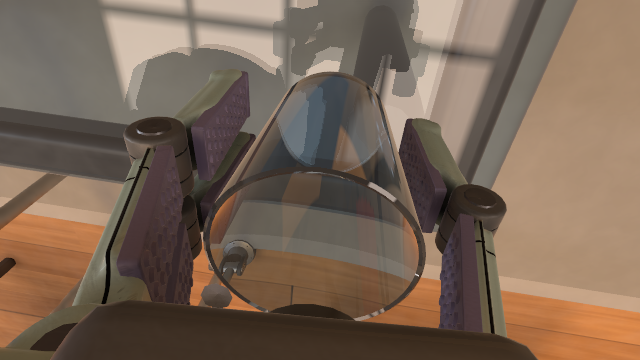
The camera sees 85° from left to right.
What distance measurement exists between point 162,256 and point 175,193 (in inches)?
0.70

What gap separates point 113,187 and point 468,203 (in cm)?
86.9

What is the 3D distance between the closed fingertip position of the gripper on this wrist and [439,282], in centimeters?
82.0

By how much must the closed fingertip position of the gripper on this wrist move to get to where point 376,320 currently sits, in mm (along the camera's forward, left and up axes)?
(840, -156, -403)

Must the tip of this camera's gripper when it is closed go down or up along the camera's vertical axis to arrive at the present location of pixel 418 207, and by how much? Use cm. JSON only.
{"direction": "down", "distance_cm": 2.0}

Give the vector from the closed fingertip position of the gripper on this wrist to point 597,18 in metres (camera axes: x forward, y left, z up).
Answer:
(0.354, -0.385, 0.214)

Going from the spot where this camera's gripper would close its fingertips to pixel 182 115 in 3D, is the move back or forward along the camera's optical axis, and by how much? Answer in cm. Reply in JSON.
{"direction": "back", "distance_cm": 3.3}

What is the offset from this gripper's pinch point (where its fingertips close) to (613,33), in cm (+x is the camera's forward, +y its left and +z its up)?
(36.1, -41.4, 19.6)

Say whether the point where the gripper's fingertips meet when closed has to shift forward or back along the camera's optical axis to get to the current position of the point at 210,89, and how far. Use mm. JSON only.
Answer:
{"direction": "back", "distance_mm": 18}

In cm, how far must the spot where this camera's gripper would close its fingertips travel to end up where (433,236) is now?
67.6

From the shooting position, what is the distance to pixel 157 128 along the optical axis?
0.089 metres

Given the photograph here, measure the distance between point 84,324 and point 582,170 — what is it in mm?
765

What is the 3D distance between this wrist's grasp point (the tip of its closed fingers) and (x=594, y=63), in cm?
58.3

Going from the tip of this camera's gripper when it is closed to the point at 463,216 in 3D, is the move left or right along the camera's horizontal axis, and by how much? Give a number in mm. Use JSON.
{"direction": "right", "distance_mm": 36}

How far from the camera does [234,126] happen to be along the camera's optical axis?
12.3 centimetres

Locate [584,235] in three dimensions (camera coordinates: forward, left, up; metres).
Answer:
(0.694, -0.527, -0.111)

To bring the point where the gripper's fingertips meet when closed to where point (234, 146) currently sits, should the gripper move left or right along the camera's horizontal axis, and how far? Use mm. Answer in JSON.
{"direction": "left", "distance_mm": 35}

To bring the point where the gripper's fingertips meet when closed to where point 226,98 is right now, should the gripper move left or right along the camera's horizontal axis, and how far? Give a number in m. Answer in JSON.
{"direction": "left", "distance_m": 0.032}

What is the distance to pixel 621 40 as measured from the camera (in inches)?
19.56

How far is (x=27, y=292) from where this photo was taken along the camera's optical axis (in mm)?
1143
